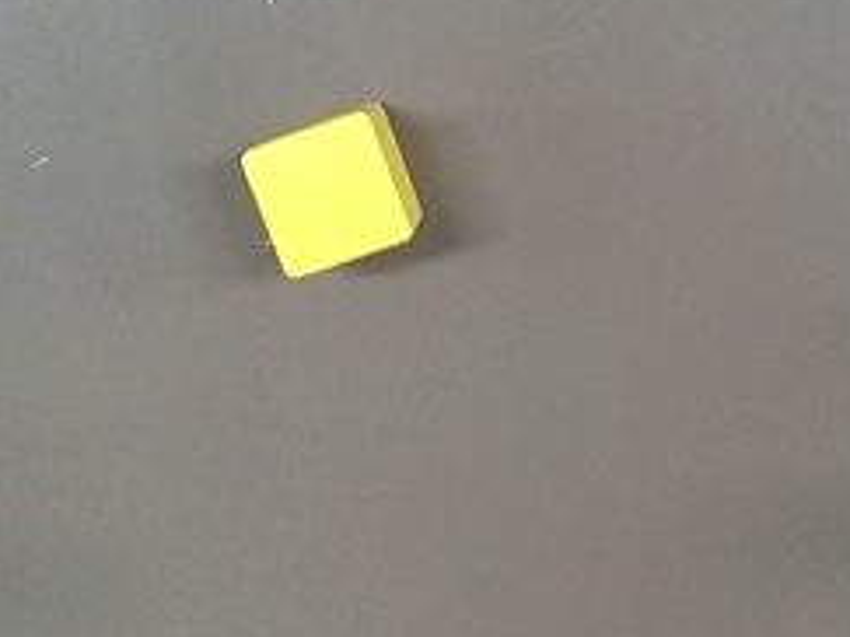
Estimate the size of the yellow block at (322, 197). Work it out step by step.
Actual size ≈ 5.7 cm
Edges: (261, 219), (410, 167)
Size in the image = √((410 - 261)² + (219 - 167)²) = 158 px
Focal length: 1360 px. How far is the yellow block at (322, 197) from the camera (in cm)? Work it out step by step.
Distance = focal length · actual size / size in the image = 1360 · 5.7 / 158 = 49.1 cm
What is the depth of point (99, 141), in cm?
53.3
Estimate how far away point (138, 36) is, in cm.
52.2
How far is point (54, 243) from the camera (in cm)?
54.5
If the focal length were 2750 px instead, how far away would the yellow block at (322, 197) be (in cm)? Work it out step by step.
Distance = focal length · actual size / size in the image = 2750 · 5.7 / 158 = 99.2 cm
